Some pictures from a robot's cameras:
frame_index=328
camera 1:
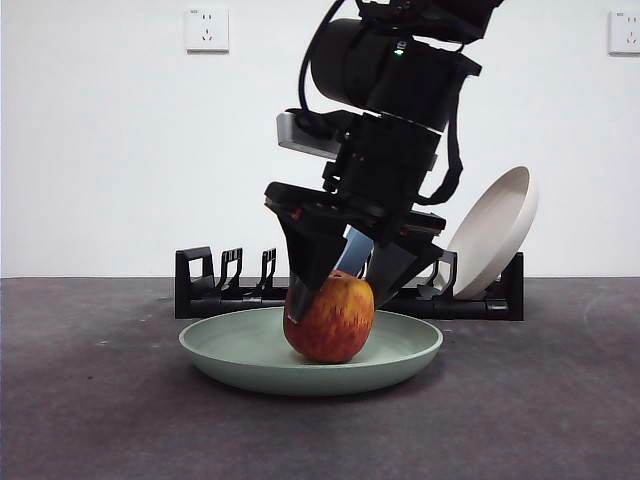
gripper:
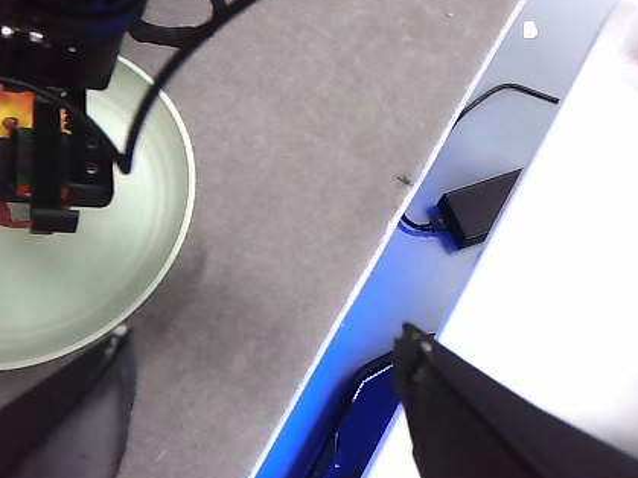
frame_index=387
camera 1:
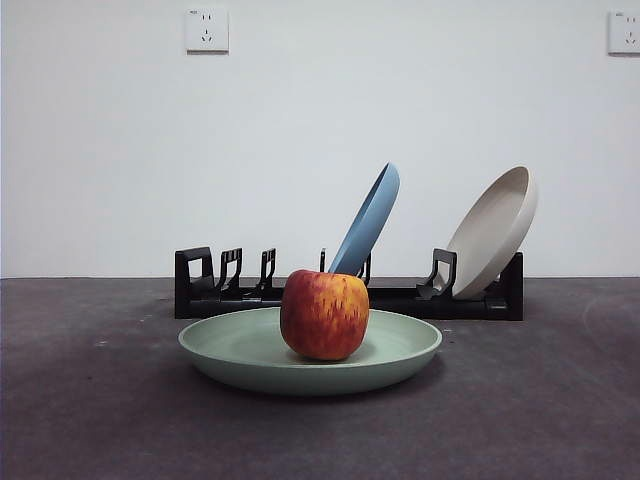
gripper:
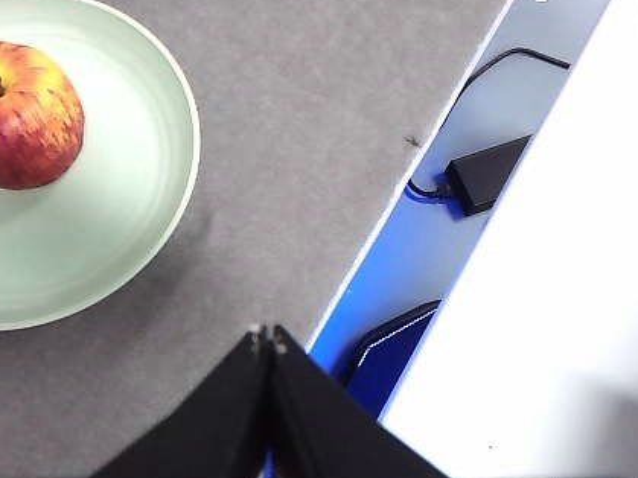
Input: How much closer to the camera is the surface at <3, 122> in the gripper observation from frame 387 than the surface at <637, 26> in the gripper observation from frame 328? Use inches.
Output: 5.3
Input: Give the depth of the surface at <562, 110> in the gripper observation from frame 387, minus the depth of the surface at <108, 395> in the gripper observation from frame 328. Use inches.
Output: 12.0
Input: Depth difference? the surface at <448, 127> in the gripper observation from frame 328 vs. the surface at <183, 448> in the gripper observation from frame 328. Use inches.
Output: 3.0
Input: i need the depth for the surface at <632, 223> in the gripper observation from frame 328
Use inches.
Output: 16.3
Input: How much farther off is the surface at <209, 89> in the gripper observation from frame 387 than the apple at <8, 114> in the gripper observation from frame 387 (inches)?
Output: 3.4
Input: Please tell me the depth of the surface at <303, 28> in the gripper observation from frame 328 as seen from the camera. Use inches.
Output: 17.6
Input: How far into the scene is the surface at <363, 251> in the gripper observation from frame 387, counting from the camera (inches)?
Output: 15.3
